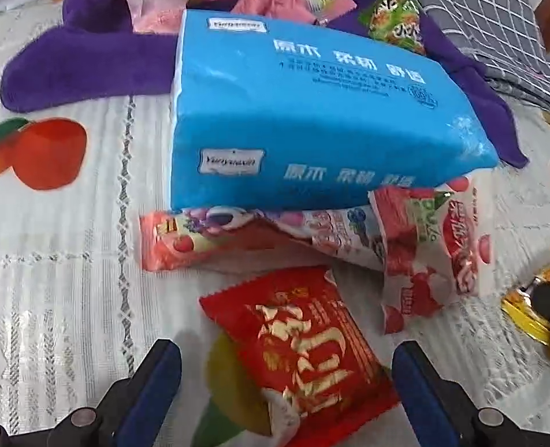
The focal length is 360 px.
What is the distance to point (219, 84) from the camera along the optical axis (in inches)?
4.66

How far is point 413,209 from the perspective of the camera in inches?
5.45

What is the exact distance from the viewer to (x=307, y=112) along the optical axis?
0.12 m

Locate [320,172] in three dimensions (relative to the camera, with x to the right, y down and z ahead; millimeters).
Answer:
(18, -21, 143)

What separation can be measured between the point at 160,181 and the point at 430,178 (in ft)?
0.41

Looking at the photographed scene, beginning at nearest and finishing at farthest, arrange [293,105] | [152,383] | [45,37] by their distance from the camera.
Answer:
1. [152,383]
2. [293,105]
3. [45,37]

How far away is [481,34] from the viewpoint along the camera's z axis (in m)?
0.37

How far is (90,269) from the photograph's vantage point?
12.7 centimetres

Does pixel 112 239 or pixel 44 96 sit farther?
pixel 44 96

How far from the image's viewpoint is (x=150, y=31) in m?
0.20

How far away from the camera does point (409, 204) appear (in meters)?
0.14

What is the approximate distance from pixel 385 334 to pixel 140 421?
10.7 cm

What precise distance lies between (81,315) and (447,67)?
0.35 m

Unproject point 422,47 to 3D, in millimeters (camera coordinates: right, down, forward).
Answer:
(140, -174, 294)

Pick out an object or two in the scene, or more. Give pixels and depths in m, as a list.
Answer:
- red packet [311, 361]: 0.106 m
- blue tissue pack [311, 112]: 0.122 m
- white cloth [4, 268]: 0.116 m

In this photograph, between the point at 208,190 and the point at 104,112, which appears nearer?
the point at 208,190

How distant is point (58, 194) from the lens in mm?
141

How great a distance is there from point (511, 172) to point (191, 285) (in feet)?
0.89
